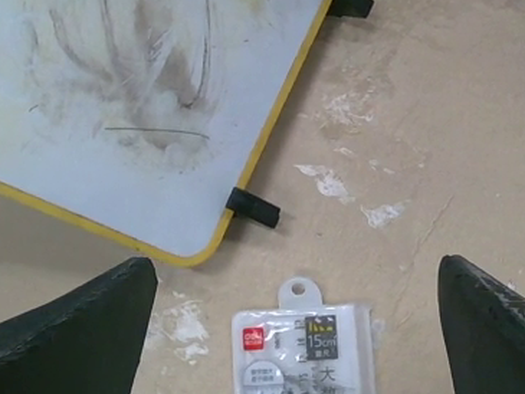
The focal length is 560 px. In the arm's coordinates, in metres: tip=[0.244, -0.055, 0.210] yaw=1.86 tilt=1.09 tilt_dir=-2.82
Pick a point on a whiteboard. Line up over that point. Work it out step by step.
Whiteboard: at (92, 2)
Spot straight below the gripper: (324, 300)
Offset right in the image ~ -0.116 m
Offset up in the image ~ 0.144 m
Image right, in the arm's axes = (cos(yaw), sin(yaw)) = (cos(1.86), sin(1.86)) = (-0.285, 0.958)
Image up, in the arm's axes = (-sin(yaw), cos(yaw)) = (-0.958, -0.285)
Move = offset right * image right + offset up * image up = -0.116 * (-0.285, 0.958) + 0.144 * (-0.958, -0.285) = (-0.105, -0.152) m
Target = tip + move = (0.244, -0.055) + (-0.105, -0.152) = (0.139, -0.207) m
Length of the move = sqrt((-0.105)**2 + (-0.152)**2) = 0.185 m
Already lined up (within 0.02 m)? 0.185 >= 0.02, so no
